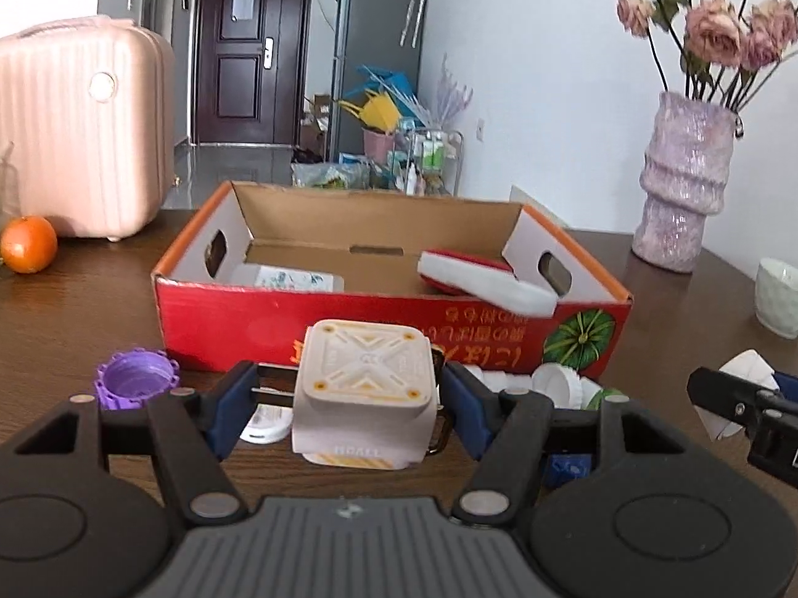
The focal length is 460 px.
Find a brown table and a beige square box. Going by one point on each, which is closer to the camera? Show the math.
Brown table: pixel (65, 315), depth ~ 34.3 cm
Beige square box: pixel (364, 393), depth ~ 12.4 cm
Comparison: 12.4 < 34.3
Closer to the camera: beige square box
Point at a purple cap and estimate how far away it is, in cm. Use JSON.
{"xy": [135, 378], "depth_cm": 27.5}
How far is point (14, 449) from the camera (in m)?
0.064
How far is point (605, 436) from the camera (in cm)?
7.6
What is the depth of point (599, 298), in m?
0.333
